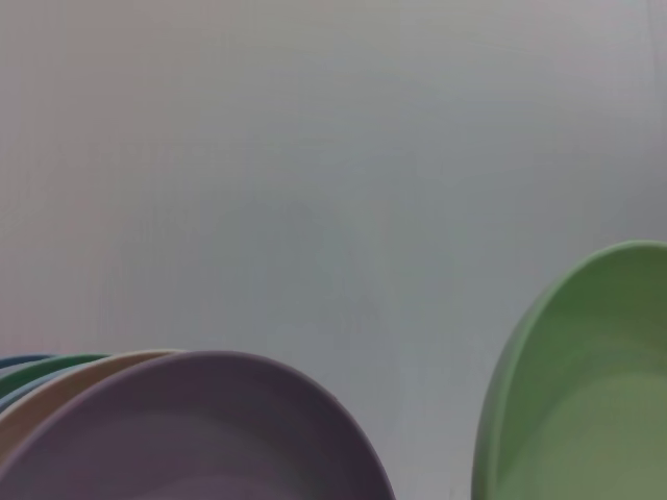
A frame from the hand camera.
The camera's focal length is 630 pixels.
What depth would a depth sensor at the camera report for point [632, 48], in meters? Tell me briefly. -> The scene depth at point [632, 48] is 0.69 meters.
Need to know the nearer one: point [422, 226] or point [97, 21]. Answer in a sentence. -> The nearer to the camera, of point [422, 226] and point [97, 21], is point [97, 21].
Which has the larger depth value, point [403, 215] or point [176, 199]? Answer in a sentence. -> Looking at point [403, 215] and point [176, 199], the one further back is point [403, 215].
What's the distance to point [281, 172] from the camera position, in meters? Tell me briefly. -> The image puts point [281, 172] at a depth of 0.49 meters.
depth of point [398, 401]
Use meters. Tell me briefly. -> The depth of point [398, 401] is 0.52 meters.
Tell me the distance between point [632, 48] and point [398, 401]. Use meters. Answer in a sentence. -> Measured point to point, point [632, 48] and point [398, 401] are 0.46 meters apart.
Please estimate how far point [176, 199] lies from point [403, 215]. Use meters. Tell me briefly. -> The 3D distance between point [176, 199] and point [403, 215] comes to 0.19 meters.
